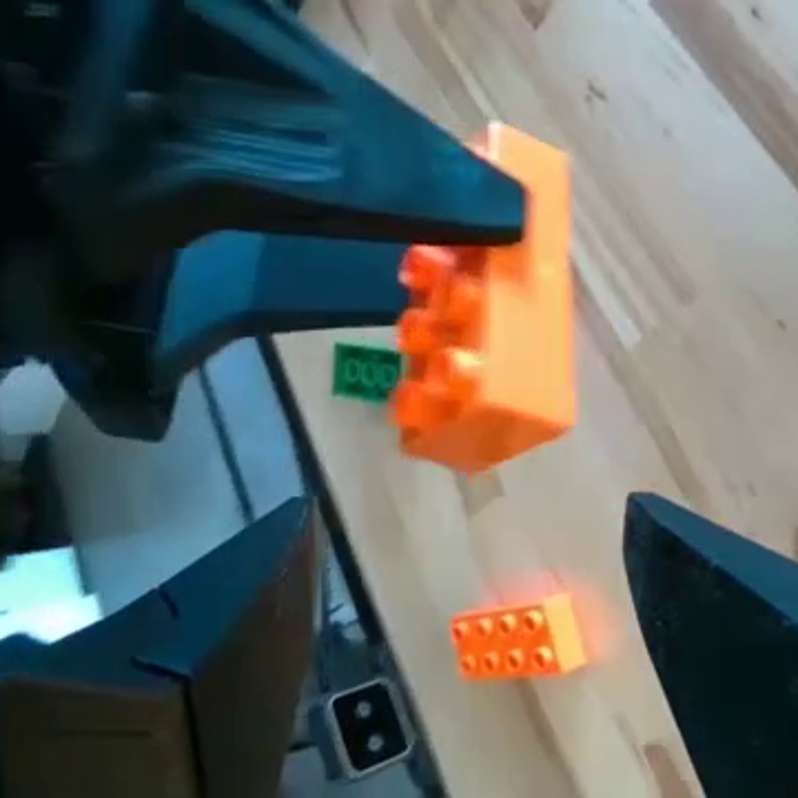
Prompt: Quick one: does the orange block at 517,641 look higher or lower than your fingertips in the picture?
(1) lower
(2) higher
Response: 1

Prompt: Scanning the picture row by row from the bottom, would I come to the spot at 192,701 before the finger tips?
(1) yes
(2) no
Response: 1

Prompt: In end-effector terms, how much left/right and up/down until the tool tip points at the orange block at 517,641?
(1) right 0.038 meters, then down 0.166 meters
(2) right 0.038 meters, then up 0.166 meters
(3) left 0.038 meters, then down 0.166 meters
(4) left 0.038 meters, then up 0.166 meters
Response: 1

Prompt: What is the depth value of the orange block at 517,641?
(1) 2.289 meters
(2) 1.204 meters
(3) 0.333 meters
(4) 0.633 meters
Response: 3

